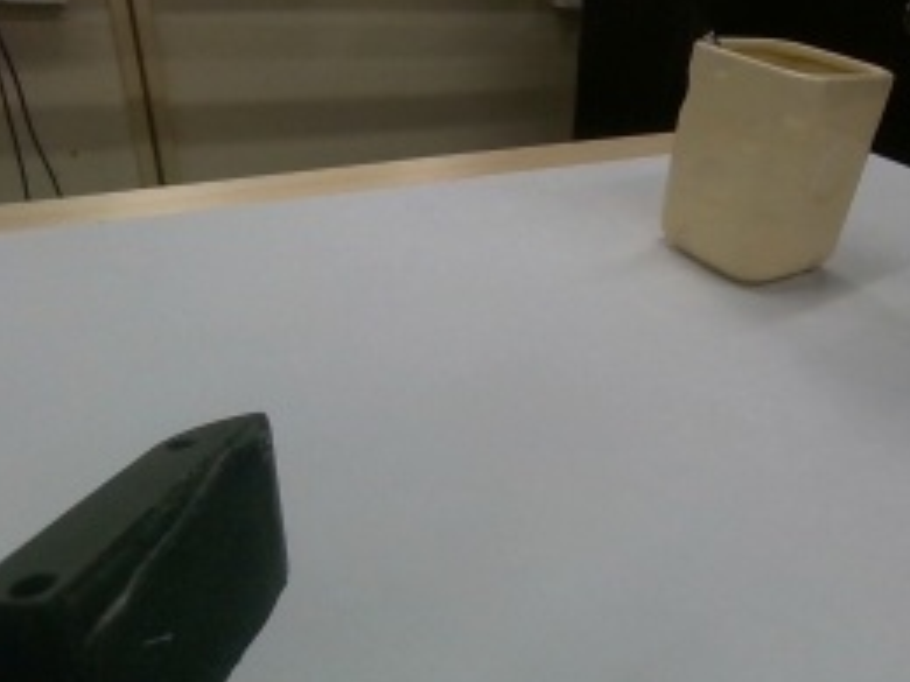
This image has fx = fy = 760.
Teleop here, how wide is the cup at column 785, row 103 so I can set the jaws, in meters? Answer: 0.094 meters
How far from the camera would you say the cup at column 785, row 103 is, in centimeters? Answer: 35.1 centimeters
